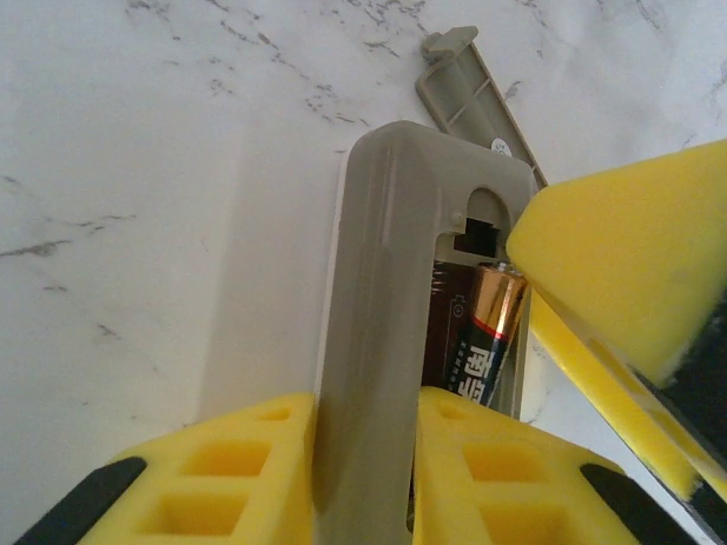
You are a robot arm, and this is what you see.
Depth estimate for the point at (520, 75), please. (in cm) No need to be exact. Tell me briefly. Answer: From where the picture was taken, the point at (520, 75) is about 14cm away.
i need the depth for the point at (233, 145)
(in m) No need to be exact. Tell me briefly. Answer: The point at (233, 145) is at a depth of 0.09m.
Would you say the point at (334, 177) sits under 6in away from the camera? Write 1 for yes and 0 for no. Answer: 1
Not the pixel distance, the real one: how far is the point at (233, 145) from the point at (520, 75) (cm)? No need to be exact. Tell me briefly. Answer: Going straight from the point at (233, 145) to the point at (520, 75) covers 9cm.
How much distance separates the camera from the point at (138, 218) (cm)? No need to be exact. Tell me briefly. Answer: From where the picture was taken, the point at (138, 218) is about 8cm away.
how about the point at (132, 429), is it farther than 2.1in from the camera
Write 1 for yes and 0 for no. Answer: 1
